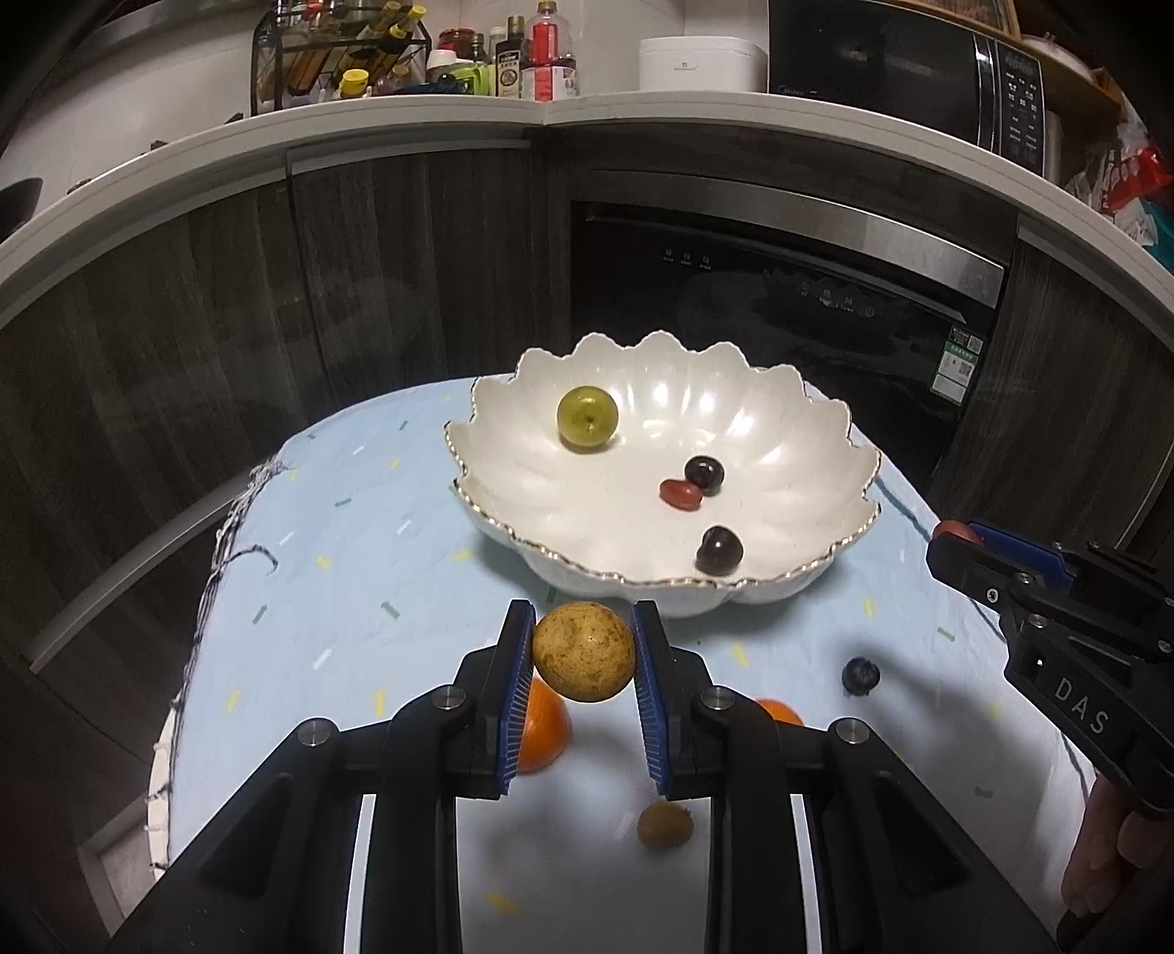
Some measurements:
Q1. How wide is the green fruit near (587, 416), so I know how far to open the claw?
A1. Approximately 1.9 in

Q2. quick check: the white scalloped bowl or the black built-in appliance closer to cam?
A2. The white scalloped bowl

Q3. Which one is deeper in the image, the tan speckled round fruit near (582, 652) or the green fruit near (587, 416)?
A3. The green fruit

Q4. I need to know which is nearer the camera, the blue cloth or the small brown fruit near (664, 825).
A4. The small brown fruit

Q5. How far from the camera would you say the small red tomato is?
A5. Approximately 11.8 in

